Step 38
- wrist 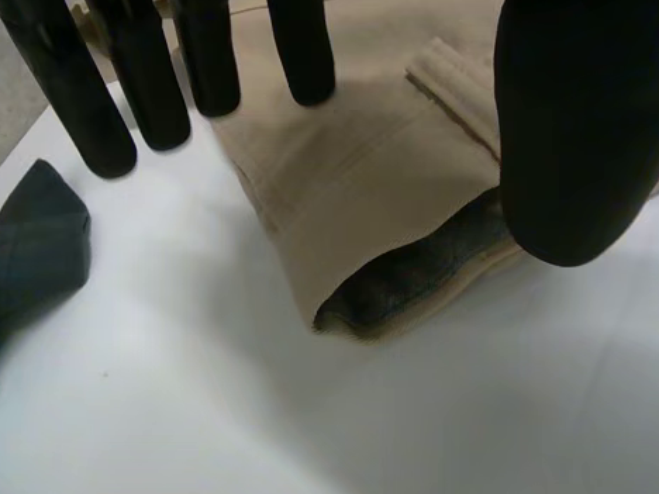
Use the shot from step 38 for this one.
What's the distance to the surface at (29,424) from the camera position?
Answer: 21.4 cm
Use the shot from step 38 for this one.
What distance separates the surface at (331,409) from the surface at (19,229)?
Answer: 20.9 cm
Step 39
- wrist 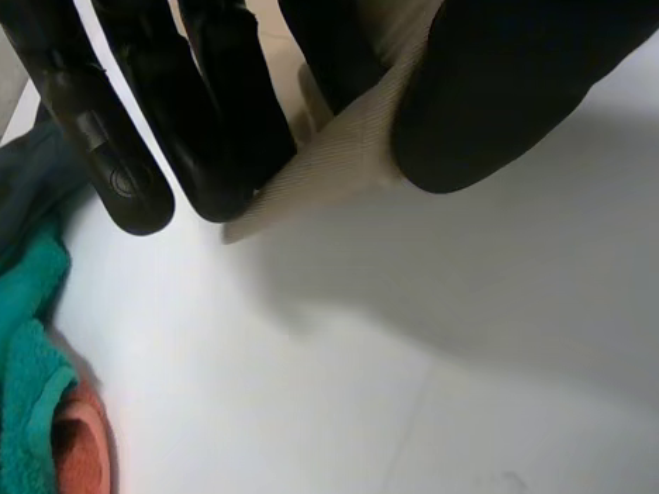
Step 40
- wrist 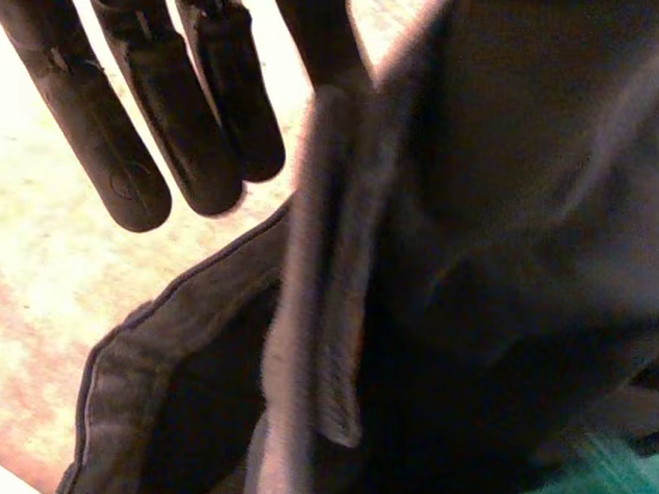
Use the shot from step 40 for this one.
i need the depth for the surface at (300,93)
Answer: 53.4 cm
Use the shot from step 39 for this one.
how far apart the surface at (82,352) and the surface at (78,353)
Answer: 0.3 cm
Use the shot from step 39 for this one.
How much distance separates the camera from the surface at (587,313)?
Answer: 11.7 cm
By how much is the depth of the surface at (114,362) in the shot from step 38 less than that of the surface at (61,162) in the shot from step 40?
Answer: 27.6 cm
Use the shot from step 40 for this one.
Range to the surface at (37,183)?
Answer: 47.5 cm
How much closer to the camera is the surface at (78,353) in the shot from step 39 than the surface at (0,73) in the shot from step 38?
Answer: 23.8 cm
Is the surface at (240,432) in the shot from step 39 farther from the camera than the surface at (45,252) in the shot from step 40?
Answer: no
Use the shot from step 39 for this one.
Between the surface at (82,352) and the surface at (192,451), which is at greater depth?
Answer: the surface at (82,352)
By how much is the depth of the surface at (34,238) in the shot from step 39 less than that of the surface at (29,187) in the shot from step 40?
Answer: 18.4 cm
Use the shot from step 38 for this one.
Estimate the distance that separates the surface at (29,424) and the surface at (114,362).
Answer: 4.9 cm
